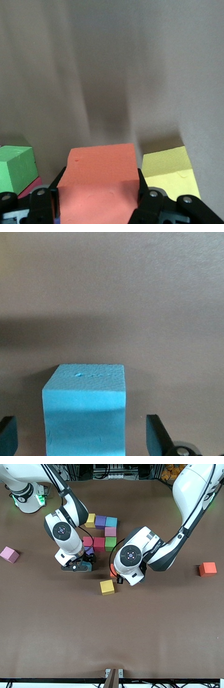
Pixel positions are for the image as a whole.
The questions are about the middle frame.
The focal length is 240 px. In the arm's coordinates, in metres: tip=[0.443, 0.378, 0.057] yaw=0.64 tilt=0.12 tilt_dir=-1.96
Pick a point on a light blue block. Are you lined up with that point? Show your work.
Light blue block: pixel (85, 415)
Going straight down, the gripper lands at: (82, 417)
Offset right in the image ≈ 0.002 m
Offset up in the image ≈ 0.002 m
Image right, in the arm's axes = (cos(yaw), sin(yaw)) = (cos(0.64), sin(0.64)) = (0.802, 0.597)
Image up, in the arm's axes = (-sin(yaw), cos(yaw)) = (-0.597, 0.802)
Move = offset right × image right + offset up × image up = 0.002 × (0.802, 0.597) + 0.002 × (-0.597, 0.802) = (0.000, 0.003) m
Goal = tip + move = (0.443, 0.378) + (0.000, 0.003) = (0.443, 0.381) m
Distance to move = √(0.000² + 0.003²) = 0.003 m
Lined up (within 0.02 m)? 0.003 < 0.02, so yes
